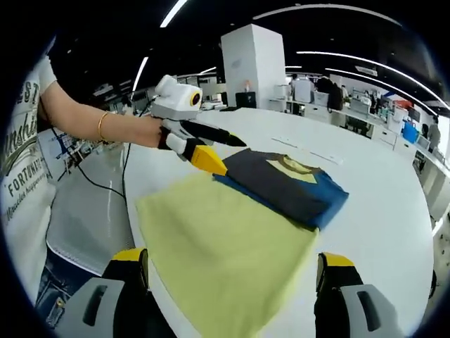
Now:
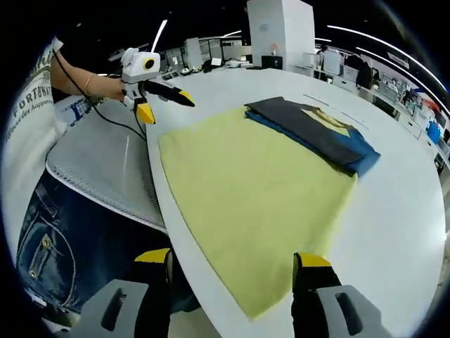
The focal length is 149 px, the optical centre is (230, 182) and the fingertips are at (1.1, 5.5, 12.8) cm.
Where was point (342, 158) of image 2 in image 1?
[304, 214]
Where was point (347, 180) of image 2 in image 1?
[308, 236]
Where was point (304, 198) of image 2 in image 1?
[262, 264]
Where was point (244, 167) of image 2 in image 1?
[210, 237]
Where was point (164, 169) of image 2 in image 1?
[143, 238]
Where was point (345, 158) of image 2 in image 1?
[307, 213]
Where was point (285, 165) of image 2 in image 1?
[246, 232]
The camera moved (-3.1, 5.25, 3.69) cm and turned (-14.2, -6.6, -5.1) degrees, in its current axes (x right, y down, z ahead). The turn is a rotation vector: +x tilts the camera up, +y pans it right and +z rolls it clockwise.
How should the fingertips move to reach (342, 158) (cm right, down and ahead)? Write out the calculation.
Match in image 1: (304, 214)
Lens distortion: too large to triangulate
Depth: about 20.3 cm
Right of the camera: about 19.3 cm
Down from the camera: about -4.3 cm
Offset = (right, down, depth) - fingertips = (19.3, -4.3, 20.3) - (1.1, 5.5, 12.8) = (18.2, -9.8, 7.5) cm
Would the fingertips close on that exact spot? no
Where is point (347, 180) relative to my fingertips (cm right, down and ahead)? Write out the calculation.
Match in image 1: (308, 236)
Lens distortion: too large to triangulate
Depth: about 18.0 cm
Right of the camera: about 18.2 cm
Down from the camera: about -0.4 cm
Offset = (right, down, depth) - fingertips = (18.2, -0.4, 18.0) - (1.1, 5.5, 12.8) = (17.1, -5.9, 5.2) cm
Would the fingertips close on that exact spot? no
